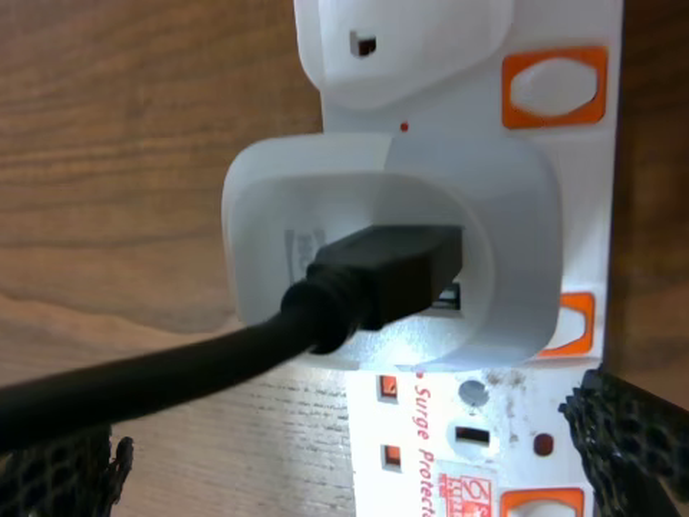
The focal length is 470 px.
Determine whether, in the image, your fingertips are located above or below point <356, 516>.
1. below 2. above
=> 2
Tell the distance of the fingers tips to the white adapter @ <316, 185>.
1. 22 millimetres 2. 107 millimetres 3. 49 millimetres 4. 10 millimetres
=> 3
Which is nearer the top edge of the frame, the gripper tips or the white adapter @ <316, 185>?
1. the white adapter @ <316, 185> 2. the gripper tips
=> 1
